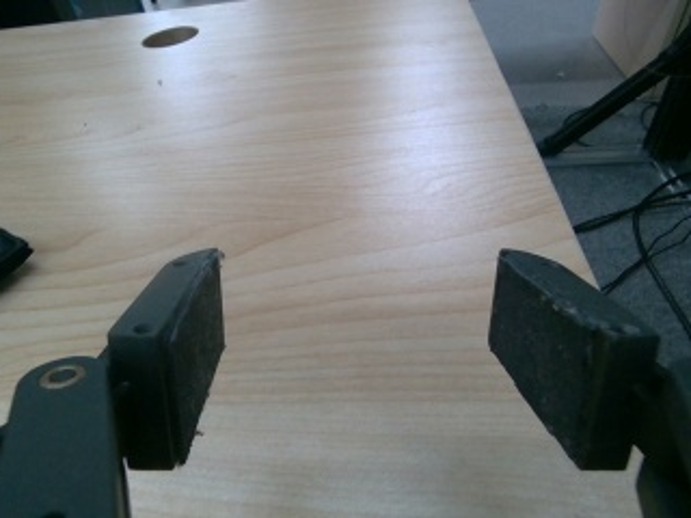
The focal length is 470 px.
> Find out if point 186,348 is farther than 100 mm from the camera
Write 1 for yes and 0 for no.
0
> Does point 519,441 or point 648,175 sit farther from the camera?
Point 648,175
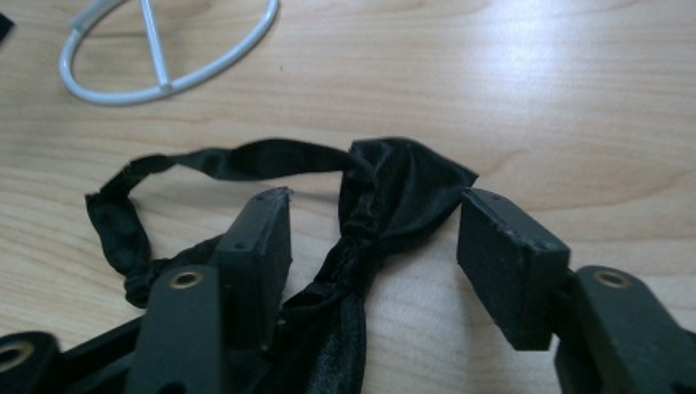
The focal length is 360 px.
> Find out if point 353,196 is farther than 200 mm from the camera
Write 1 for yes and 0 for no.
0
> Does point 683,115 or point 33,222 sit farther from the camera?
Point 33,222
